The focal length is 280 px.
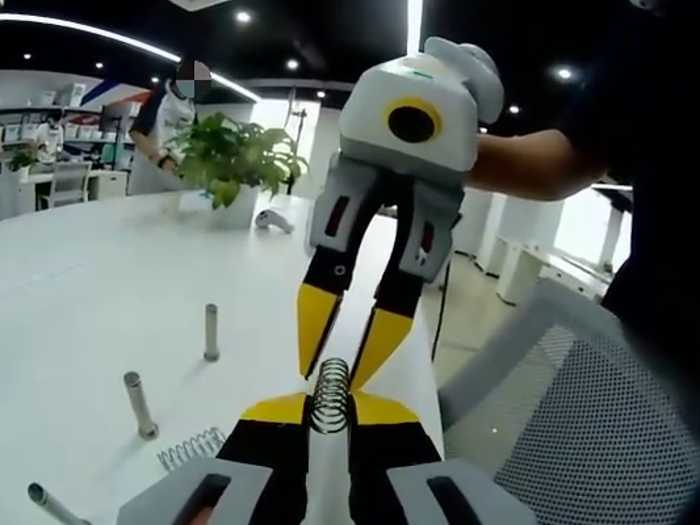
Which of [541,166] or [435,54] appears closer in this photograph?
[435,54]

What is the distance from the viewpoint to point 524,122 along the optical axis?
383.8 cm

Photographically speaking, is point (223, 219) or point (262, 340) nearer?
point (262, 340)

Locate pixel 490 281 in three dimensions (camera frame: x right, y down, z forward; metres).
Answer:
(2.376, 0.314, 4.266)

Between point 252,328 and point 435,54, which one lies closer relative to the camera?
point 435,54

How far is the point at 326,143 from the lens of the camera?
16.722 feet

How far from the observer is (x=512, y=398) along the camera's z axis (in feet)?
0.700

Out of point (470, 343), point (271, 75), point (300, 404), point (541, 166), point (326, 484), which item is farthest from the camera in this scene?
point (271, 75)

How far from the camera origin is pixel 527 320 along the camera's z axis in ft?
0.743

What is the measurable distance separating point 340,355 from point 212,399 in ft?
0.491

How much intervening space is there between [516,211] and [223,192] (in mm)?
4903

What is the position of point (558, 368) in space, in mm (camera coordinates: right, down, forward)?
(191, 94, 186)

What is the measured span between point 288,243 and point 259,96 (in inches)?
225.60

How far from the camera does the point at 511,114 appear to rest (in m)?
3.813

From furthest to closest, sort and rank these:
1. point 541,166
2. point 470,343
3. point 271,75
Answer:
point 271,75 → point 470,343 → point 541,166

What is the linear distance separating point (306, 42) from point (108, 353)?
14.879ft

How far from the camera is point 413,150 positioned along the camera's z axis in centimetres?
12.9

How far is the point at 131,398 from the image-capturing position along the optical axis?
0.119 m

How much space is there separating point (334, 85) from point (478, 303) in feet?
14.853

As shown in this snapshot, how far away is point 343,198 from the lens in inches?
6.07

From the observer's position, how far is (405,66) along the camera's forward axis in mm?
104

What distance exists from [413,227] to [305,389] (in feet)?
0.578

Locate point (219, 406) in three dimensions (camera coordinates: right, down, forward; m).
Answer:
(-0.103, 0.116, 0.184)
